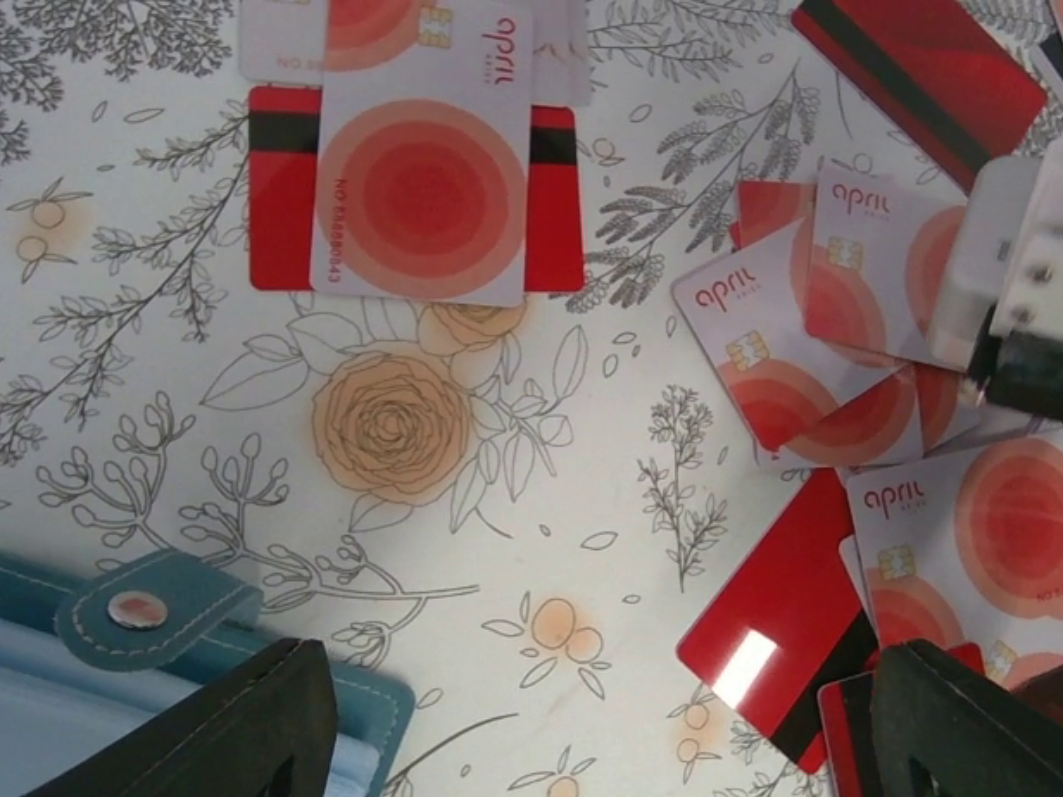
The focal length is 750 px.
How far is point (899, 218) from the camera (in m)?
0.231
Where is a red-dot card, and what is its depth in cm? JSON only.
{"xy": [425, 90], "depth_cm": 19.9}
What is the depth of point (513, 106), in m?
0.204
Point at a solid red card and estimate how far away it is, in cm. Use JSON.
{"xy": [908, 47], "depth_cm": 24.2}
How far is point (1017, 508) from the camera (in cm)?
22.7
